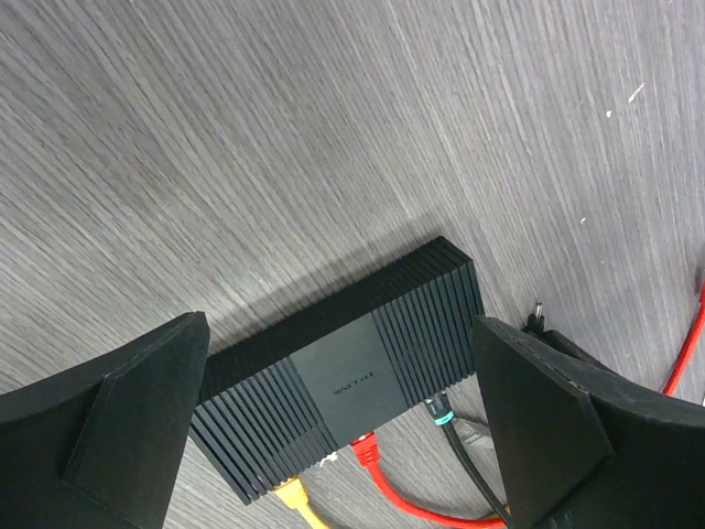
Question: How far is the black lead at (443, 417) from where the picture was taken (inches)?
Answer: 10.2

Question: How far is the yellow lead at (290, 496) from where the picture was taken (inches)?
Answer: 9.4

Question: How far is the red lead at (381, 482) from where the picture was taken (inches)?
Answer: 10.5

